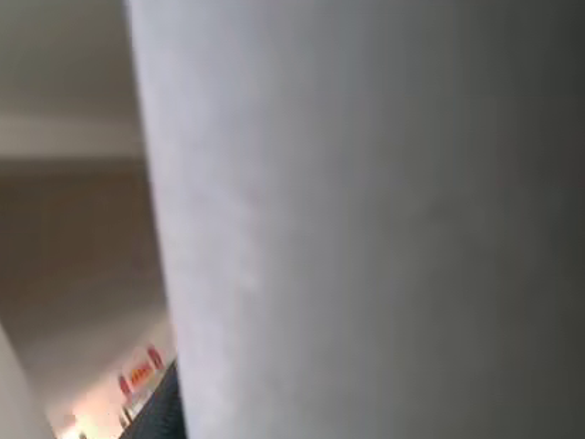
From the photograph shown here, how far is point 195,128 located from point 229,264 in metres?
0.01

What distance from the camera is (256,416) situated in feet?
0.19

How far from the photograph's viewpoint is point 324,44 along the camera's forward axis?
0.05 meters

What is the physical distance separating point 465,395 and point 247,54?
3.4cm

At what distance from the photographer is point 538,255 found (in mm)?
46

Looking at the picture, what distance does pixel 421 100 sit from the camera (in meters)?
0.05

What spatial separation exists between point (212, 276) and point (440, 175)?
0.084 feet

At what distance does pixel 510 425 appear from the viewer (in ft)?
0.16

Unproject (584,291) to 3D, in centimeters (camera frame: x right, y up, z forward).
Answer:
(2.4, -0.6, 4.6)

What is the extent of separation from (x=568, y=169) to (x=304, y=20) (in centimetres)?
2.3

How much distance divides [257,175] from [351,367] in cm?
1.9

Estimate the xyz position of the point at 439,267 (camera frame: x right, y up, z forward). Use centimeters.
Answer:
(1.2, -0.4, 4.8)

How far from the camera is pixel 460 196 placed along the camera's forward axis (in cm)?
4.7

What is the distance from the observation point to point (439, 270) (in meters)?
0.05

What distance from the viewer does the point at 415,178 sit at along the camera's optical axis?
48mm

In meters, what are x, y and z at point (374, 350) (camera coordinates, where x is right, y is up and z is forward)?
(0.007, -0.012, 0.051)

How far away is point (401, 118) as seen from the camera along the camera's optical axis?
0.154ft
